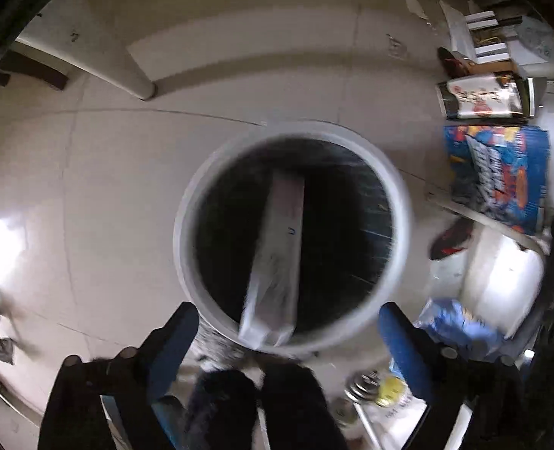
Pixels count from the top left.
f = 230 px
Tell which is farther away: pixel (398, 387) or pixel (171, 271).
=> Pixel (398, 387).
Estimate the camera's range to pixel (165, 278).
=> About 47.1 cm.
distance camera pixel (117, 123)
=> About 36.8 cm.
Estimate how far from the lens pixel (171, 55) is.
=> About 35.3 cm.
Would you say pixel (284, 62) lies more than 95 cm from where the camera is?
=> No.
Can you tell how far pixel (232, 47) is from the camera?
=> About 37.4 cm.
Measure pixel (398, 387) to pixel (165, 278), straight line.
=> About 83.4 cm.
